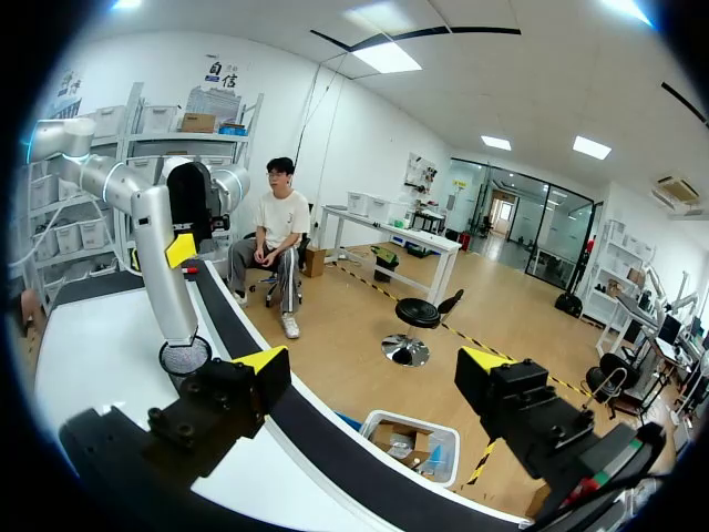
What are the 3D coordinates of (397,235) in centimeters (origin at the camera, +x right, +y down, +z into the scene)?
(26.4, -27.9, 209.5)

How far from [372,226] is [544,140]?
12.329 ft

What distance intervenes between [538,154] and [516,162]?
1212 mm

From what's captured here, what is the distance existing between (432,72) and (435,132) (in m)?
2.76

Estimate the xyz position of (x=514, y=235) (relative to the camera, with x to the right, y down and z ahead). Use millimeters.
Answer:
(3861, -812, 5251)

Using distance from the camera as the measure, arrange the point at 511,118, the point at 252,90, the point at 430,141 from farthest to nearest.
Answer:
1. the point at 430,141
2. the point at 511,118
3. the point at 252,90

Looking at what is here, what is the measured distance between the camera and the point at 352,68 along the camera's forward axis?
7.493 feet

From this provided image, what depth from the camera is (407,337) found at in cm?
178.1

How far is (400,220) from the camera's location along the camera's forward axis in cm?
229.6

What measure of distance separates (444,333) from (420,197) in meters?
3.89

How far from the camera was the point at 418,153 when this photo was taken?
4511mm

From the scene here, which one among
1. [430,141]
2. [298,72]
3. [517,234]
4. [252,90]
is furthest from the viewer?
[517,234]

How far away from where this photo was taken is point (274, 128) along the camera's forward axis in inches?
86.28

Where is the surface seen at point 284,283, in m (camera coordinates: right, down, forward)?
(-0.634, 0.127, 1.683)

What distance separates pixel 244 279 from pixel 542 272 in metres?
6.31

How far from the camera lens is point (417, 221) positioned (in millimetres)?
4444

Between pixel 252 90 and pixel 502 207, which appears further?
pixel 502 207

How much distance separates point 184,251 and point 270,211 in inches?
68.28

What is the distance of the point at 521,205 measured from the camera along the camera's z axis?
16.536ft

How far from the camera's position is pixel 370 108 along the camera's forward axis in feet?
10.25

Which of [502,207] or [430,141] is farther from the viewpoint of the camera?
[502,207]

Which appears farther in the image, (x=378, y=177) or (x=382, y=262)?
(x=378, y=177)

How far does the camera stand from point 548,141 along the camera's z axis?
2824 millimetres
